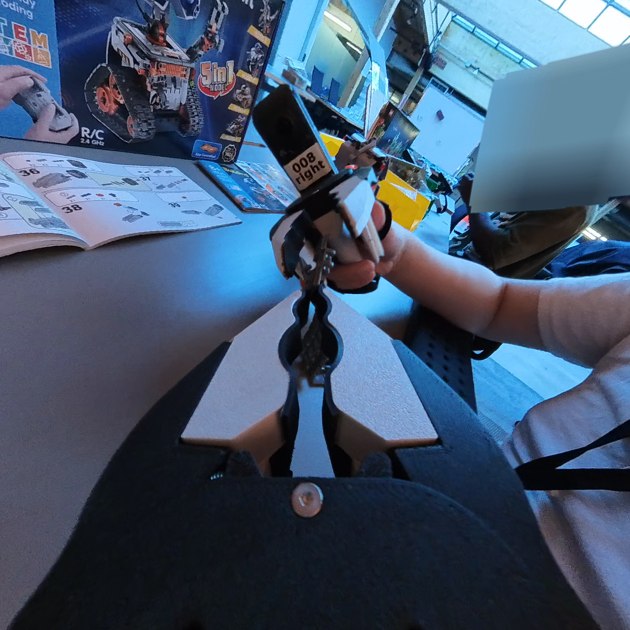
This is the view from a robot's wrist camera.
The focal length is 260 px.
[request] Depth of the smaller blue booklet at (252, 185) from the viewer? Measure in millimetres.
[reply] 450 mm.
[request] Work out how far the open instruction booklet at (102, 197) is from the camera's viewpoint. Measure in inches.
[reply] 9.7 in.
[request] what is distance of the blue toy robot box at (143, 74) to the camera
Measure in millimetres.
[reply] 291 mm.
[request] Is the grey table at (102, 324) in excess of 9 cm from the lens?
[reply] Yes.
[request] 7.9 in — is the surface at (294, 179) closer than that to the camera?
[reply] No.
